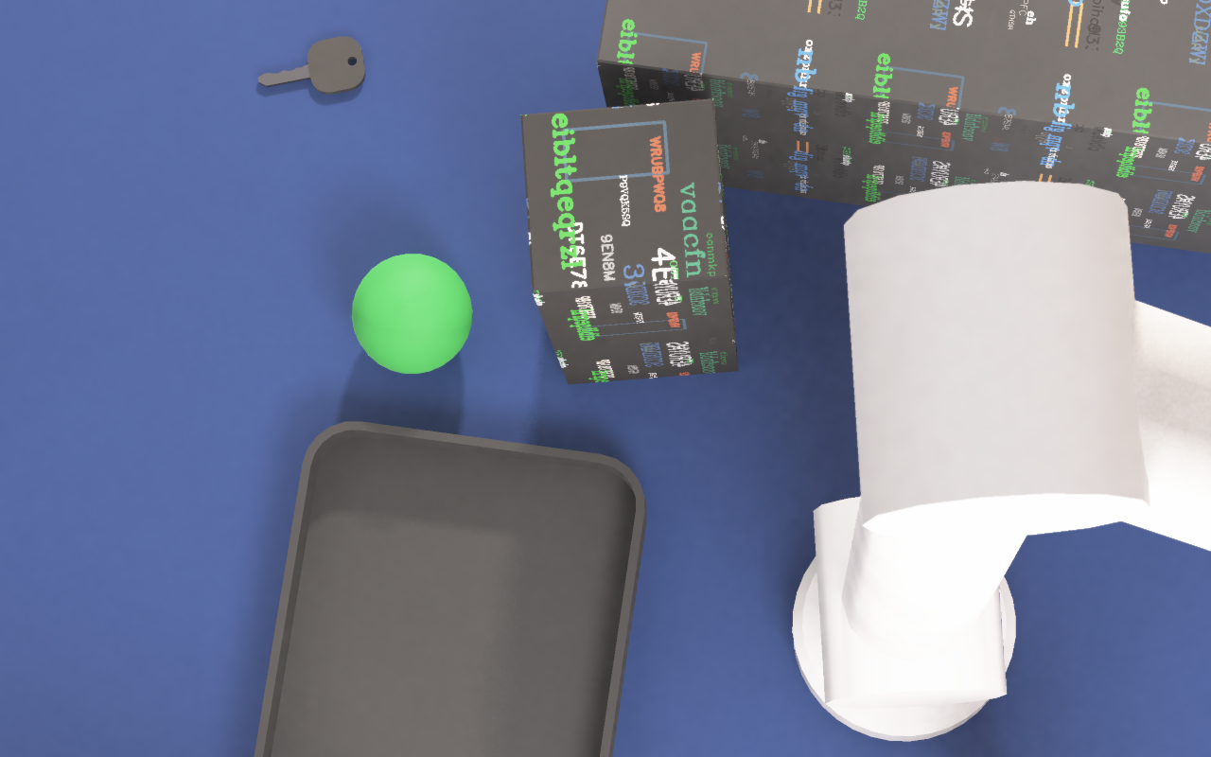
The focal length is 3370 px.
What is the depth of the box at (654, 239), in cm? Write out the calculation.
Physical span ≈ 7.2 cm
Edge pixels: (530, 250), (727, 234)
Span in pixels = √((727 - 530)² + (250 - 234)²) = 198 px
Depth = focal length × physical span / span in pixels = 3370 × 7.2 / 198 = 122.5 cm
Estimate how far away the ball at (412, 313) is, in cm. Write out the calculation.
Physical span ≈ 4.9 cm
Edge pixels: (412, 254), (412, 373)
Span in pixels = 373 - 254 = 119 px
Depth = focal length × physical span / span in pixels = 3370 × 4.9 / 119 = 138.8 cm
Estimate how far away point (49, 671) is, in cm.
140.5
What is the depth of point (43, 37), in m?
1.46
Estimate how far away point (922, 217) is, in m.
0.79
